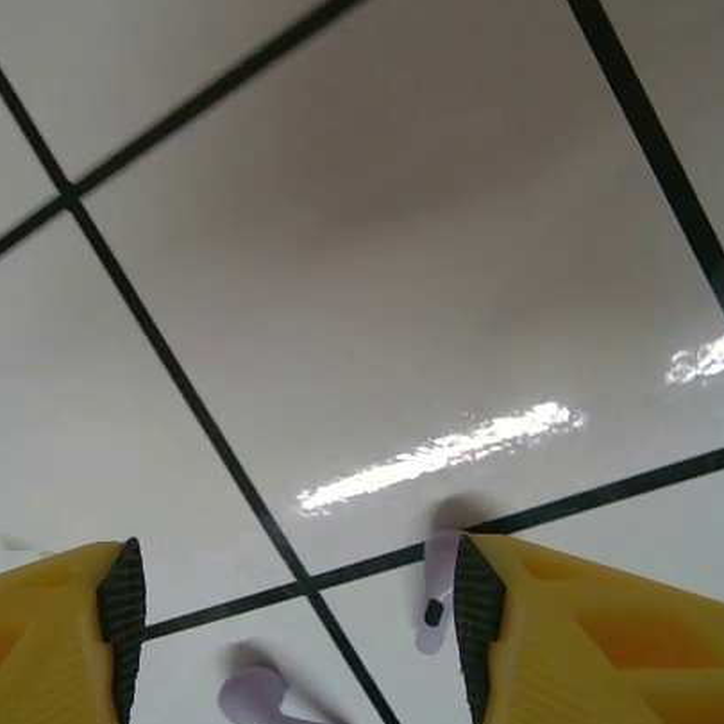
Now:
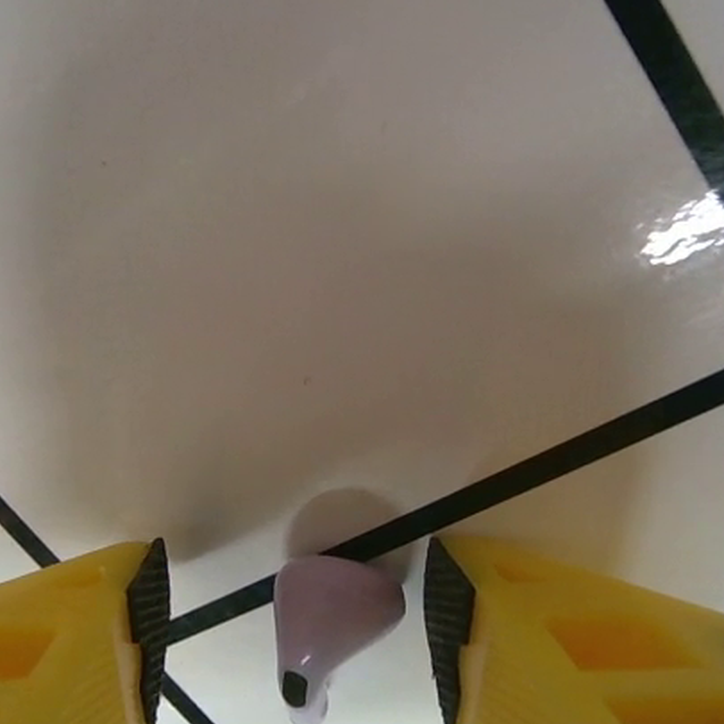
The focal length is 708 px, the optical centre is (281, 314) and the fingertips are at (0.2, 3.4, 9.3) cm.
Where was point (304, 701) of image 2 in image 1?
[438, 623]
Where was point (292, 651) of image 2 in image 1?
[435, 587]
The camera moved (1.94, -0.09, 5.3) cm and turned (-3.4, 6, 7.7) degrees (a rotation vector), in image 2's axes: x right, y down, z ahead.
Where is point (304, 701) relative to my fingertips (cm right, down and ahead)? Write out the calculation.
Match in image 1: (438, 623)
Lens distortion: small
With the camera's turn undone = (438, 623) rotated by (3.4, -6, -7.7) degrees = (395, 551)
Parallax in y = 551 - 701 = -150 px
Pixels from centre = 551 - 314 = 237 px
Depth = (focal length * move down - pixels from centre * move ahead) / parallax = (708 * (-0.09) - 237 * 5.3) / (-150) = (-63.72 - 1256.1) / (-150) = -1319.82 / (-150) = 8.8 cm
Right of the camera = (x - centre x) * depth / focal length = (304 - 281) * 8.8 / 708 = 0.3 cm
Down from the camera = (y - centre y) * depth / focal length = (701 - 314) * 8.8 / 708 = 4.8 cm
Offset = (right, down, depth) - fingertips = (0.3, 4.8, 8.8) - (0.2, 3.4, 9.3) = (0.1, 1.4, -0.5) cm
Would the fingertips close on that exact spot? maybe
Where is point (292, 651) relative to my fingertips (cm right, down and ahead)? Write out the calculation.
Match in image 1: (435, 587)
Lens distortion: small
With the camera's turn undone = (435, 587) rotated by (3.4, -6, -7.7) degrees = (388, 518)
Parallax in y = 518 - 651 = -133 px
Pixels from centre = 518 - 314 = 204 px
Depth = (focal length * move down - pixels from centre * move ahead) / parallax = (708 * (-0.09) - 204 * 5.3) / (-133) = (-63.72 - 1081.2) / (-133) = -1144.92 / (-133) = 8.6 cm
Right of the camera = (x - centre x) * depth / focal length = (292 - 281) * 8.6 / 708 = 0.1 cm
Down from the camera = (y - centre y) * depth / focal length = (651 - 314) * 8.6 / 708 = 4.1 cm
Offset = (right, down, depth) - fingertips = (0.1, 4.1, 8.6) - (0.2, 3.4, 9.3) = (-0.1, 0.7, -0.7) cm
Would the fingertips close on that exact spot? yes
